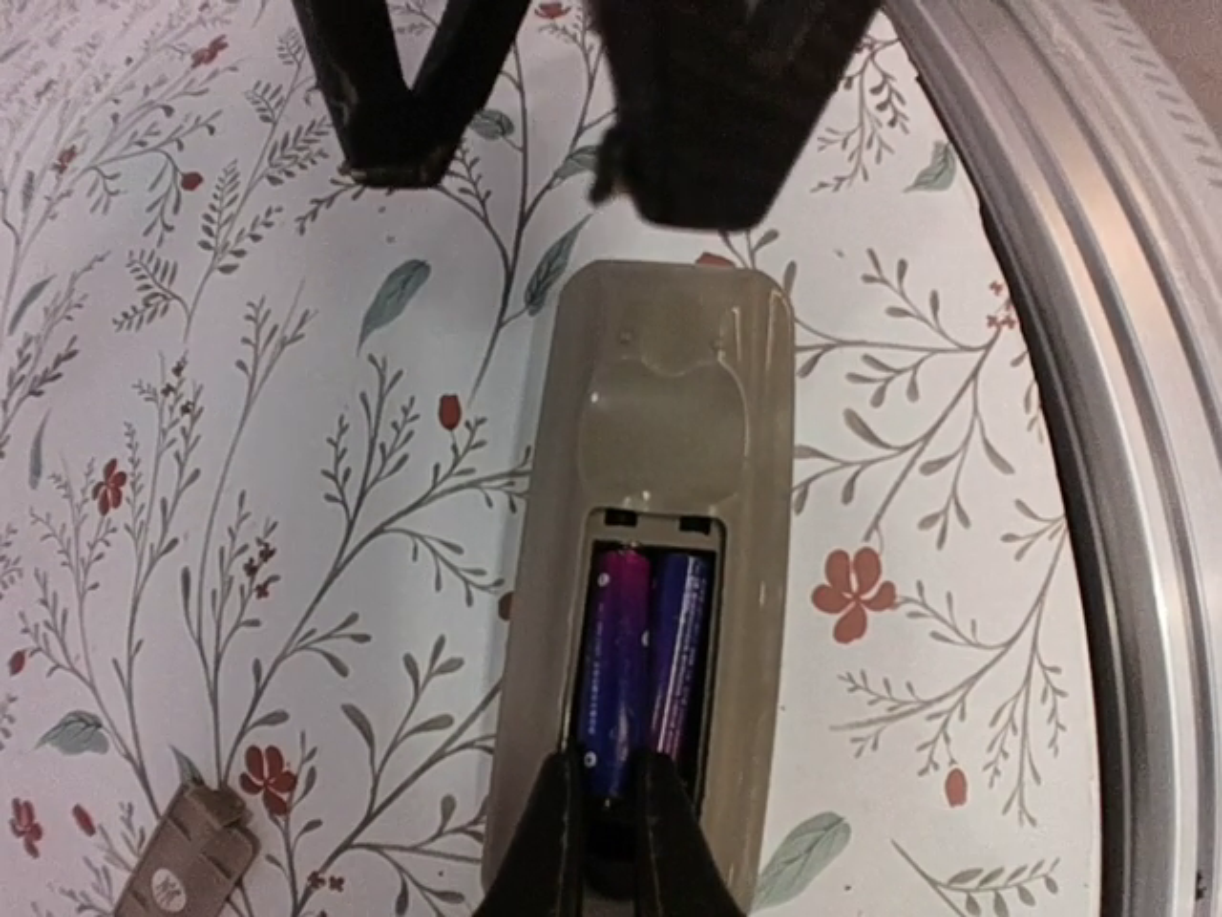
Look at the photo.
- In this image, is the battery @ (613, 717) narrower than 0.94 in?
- yes
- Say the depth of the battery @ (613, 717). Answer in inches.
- 3.8 in
